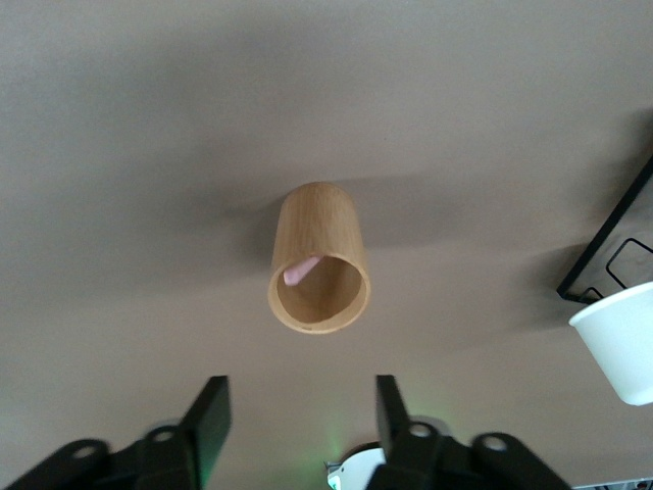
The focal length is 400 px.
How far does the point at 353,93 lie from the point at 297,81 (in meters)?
0.050

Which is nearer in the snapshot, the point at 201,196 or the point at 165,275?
the point at 201,196

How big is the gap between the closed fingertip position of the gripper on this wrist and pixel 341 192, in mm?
253

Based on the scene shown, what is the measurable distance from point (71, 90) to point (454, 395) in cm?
59.5

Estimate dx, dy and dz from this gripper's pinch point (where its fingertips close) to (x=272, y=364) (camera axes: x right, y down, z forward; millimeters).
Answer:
(-65, 101, 371)

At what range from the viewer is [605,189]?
403 millimetres

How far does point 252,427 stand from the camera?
0.612 meters

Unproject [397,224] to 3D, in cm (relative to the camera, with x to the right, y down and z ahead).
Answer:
(7.3, -2.4, 42.0)

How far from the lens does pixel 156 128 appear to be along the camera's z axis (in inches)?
14.10

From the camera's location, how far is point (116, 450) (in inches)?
25.03

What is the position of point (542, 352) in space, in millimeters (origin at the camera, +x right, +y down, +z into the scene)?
(292, 145, 537)

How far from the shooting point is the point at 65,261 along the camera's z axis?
434mm

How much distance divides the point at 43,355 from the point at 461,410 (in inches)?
23.49

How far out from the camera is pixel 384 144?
0.372 m

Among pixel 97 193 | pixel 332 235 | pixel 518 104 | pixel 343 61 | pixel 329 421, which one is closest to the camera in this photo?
pixel 332 235

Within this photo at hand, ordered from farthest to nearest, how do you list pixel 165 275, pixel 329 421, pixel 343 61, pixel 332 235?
pixel 329 421, pixel 165 275, pixel 343 61, pixel 332 235

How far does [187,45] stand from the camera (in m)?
0.322

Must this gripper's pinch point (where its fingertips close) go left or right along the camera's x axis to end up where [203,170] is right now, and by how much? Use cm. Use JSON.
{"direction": "left", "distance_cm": 11.1}

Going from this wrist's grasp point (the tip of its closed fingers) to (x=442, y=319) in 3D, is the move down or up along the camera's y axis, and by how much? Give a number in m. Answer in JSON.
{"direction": "down", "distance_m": 0.031}

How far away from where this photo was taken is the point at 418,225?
421 mm

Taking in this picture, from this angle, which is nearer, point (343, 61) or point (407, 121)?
point (343, 61)

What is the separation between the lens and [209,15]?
0.311m

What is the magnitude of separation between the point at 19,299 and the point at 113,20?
13.59 inches

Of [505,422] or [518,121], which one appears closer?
[518,121]

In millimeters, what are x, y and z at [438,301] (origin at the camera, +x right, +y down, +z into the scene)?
(133, 67, 481)

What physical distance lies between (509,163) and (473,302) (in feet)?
0.588
